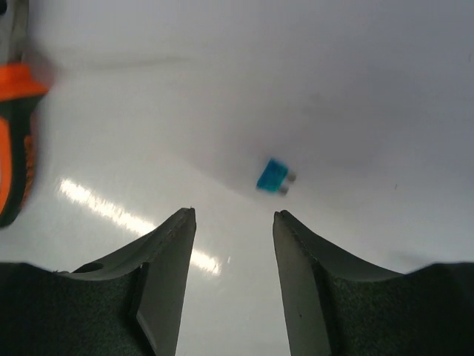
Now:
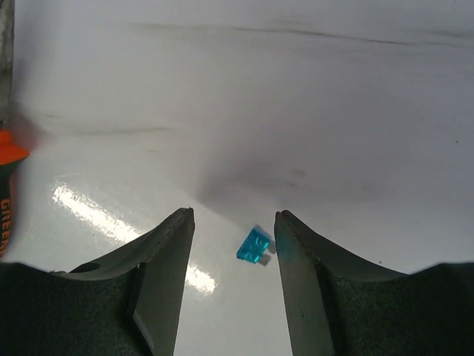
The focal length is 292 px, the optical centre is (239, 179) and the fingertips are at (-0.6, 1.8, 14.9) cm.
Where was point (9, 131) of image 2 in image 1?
[27, 65]
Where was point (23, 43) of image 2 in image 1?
out of view
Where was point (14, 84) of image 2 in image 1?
[31, 18]
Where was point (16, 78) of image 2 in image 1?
[33, 12]
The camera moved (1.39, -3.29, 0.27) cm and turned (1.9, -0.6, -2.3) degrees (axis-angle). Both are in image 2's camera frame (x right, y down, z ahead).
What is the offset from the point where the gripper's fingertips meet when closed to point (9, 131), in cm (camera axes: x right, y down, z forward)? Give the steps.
Match in image 1: (27, 65)
Lens distortion: small
Corrected for the turn = (27, 65) rotated by (-1.9, 0.6, 2.3) degrees = (39, 69)
Parallax in y = 69 - 131 = -62 px
Pixels from centre = 69 - 179 = -110 px
Depth = (focal length * move down - pixels from centre * move ahead) / parallax = (292 * (-3.29) - (-110) * 0.27) / (-62) = (-960.68 - (-29.7)) / (-62) = -930.98 / (-62) = 15.0 cm
Right of the camera = (x - centre x) * depth / focal length = (9 - 239) * 15.0 / 292 = -11.8 cm
Down from the camera = (y - centre y) * depth / focal length = (131 - 179) * 15.0 / 292 = -2.5 cm
Offset = (right, down, depth) - fingertips = (-11.8, -2.5, 15.0) - (-0.6, 1.8, 14.9) = (-11.2, -4.3, 0.1) cm
Between the fingers? no
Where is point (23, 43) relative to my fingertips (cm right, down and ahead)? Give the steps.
Match in image 1: out of view, so can't triangulate
Estimated depth: about 13.7 cm
Right of the camera: about -10.3 cm
Down from the camera: about -6.5 cm
Offset = (right, down, depth) - fingertips = (-10.3, -6.5, 13.7) - (-0.6, 1.8, 14.9) = (-9.7, -8.3, -1.2) cm
Between the fingers? no
